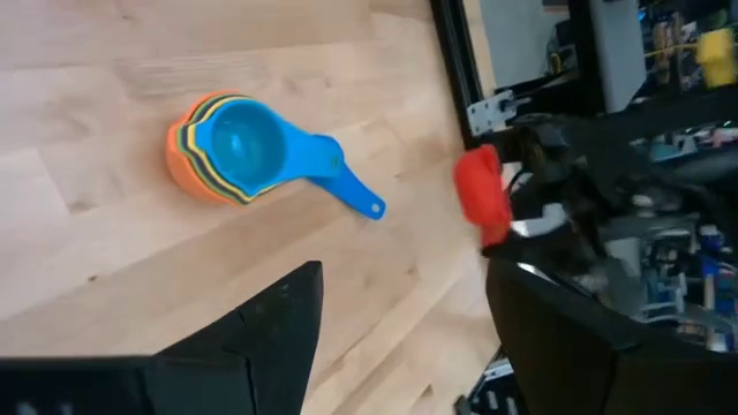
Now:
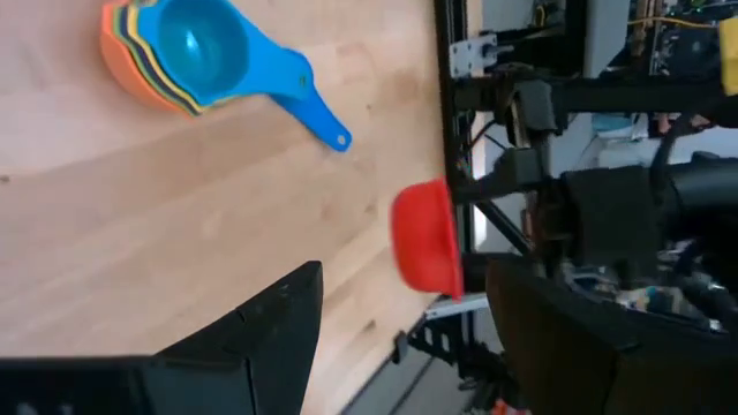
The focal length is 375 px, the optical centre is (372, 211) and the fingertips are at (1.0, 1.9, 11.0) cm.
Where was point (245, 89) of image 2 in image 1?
[285, 176]
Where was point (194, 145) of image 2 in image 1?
[245, 230]
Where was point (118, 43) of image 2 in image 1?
[179, 155]
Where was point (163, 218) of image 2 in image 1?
[221, 299]
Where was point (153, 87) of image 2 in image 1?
[208, 185]
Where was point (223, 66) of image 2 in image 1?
[264, 159]
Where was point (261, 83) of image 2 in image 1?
[298, 169]
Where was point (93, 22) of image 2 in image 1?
[161, 142]
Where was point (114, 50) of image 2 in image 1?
[177, 160]
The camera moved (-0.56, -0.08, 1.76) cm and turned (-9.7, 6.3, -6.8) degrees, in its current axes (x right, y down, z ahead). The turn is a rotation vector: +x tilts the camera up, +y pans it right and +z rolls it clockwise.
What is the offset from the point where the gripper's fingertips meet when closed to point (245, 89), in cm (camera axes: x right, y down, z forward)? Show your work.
Match in image 1: (285, 176)
Lens distortion: small
Corrected for the turn = (285, 176) rotated by (9.7, -6.3, 6.8) degrees = (246, 95)
Shift in y = 95 − 89 = 6 px, too small to triangulate
Estimated depth ≈ 26.1 cm
Right of the camera = (x − centre x) × depth / focal length = (245 − 372) × 26.1 / 375 = -8.8 cm
Down from the camera = (y − centre y) × depth / focal length = (89 − 211) × 26.1 / 375 = -8.5 cm
From the fingertips = (right, down, depth) − fingertips = (-8.8, -8.5, 26.1) − (1.0, 1.9, 11.0) = (-9.8, -10.4, 15.1) cm
If I closed now, would that point be between the fingertips? no
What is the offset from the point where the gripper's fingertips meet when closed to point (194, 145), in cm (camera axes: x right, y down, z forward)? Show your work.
Match in image 1: (245, 230)
Lens distortion: small
Corrected for the turn = (245, 230) rotated by (9.7, -6.3, 6.8) degrees = (198, 147)
Shift in x = 198 − 194 = 4 px, too small to triangulate
Estimated depth ≈ 30.4 cm
Right of the camera = (x − centre x) × depth / focal length = (194 − 372) × 30.4 / 375 = -14.4 cm
Down from the camera = (y − centre y) × depth / focal length = (145 − 211) × 30.4 / 375 = -5.4 cm
From the fingertips = (right, down, depth) − fingertips = (-14.4, -5.4, 30.4) − (1.0, 1.9, 11.0) = (-15.4, -7.3, 19.4) cm
If I closed now, would that point be between the fingertips? no
